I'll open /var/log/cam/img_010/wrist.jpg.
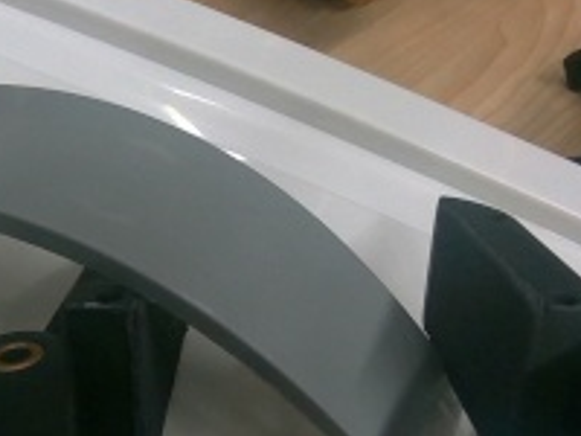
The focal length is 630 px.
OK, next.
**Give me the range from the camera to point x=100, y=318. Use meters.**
0.07 m.

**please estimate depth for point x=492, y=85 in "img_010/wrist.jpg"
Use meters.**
0.37 m.

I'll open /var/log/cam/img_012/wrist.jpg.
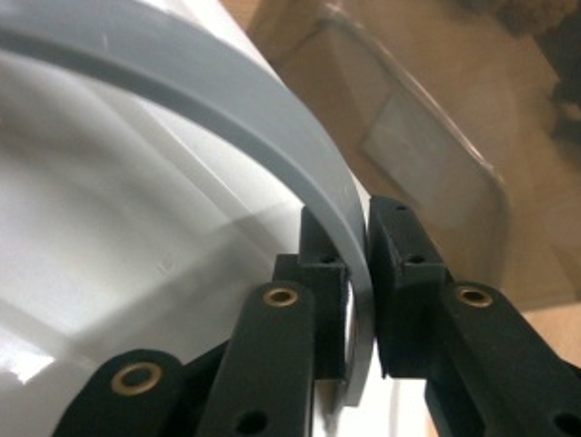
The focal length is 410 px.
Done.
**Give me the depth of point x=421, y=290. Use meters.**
0.07 m.

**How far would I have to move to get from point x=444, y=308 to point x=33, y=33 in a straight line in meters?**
0.07 m.

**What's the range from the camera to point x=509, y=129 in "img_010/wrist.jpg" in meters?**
0.35 m.

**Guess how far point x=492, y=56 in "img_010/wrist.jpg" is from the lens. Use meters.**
0.38 m.

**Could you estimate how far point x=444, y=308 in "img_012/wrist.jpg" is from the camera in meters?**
0.07 m.

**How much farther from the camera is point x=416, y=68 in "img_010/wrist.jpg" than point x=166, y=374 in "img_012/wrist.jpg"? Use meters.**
0.30 m.

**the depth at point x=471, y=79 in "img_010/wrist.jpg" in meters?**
0.37 m.

